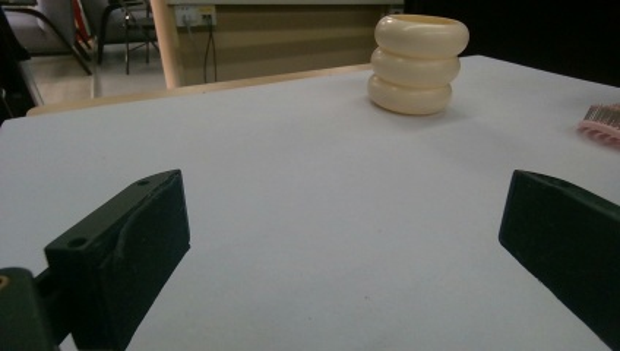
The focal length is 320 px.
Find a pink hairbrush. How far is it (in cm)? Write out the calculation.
Pixel: (600, 126)
Opposite edges: (598, 106), (598, 141)
Apparent size = 141 − 106 = 35 px
True size ≈ 3.9 cm
Depth = focal length × true size ÷ apparent size = 320 × 3.9 ÷ 35 = 35.7 cm
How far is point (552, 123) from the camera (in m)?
0.377
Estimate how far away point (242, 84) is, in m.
0.523
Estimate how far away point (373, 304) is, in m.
0.162
